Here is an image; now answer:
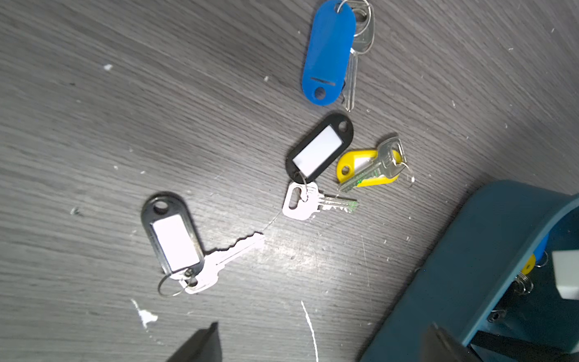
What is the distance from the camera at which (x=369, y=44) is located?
0.155m

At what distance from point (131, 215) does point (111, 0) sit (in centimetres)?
9.0

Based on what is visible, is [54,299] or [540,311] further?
[540,311]

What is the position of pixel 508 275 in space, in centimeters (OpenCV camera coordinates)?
(13.3, 5.4, 15.3)

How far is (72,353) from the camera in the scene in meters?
0.162

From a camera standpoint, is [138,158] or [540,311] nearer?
[138,158]

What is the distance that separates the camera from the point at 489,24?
175 millimetres

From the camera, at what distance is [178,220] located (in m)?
0.154

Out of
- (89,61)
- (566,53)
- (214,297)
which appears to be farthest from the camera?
(566,53)

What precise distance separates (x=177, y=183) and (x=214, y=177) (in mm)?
18

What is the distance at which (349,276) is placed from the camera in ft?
0.671

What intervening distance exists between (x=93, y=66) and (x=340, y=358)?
0.249m

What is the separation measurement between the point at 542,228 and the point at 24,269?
0.278 m

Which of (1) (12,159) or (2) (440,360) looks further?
(1) (12,159)

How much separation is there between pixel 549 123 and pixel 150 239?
314mm

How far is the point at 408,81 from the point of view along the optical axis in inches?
6.73

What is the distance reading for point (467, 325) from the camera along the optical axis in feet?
0.527

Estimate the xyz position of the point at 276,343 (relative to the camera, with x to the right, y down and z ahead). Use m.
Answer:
(-0.009, 0.113, 0.203)

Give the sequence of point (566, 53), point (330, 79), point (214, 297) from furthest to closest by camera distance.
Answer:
1. point (566, 53)
2. point (214, 297)
3. point (330, 79)

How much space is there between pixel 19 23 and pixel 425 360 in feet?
0.629

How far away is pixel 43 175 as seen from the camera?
134 millimetres

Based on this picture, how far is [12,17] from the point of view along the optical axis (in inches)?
4.61

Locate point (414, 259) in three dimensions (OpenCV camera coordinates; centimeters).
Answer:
(10.5, 6.1, 22.0)
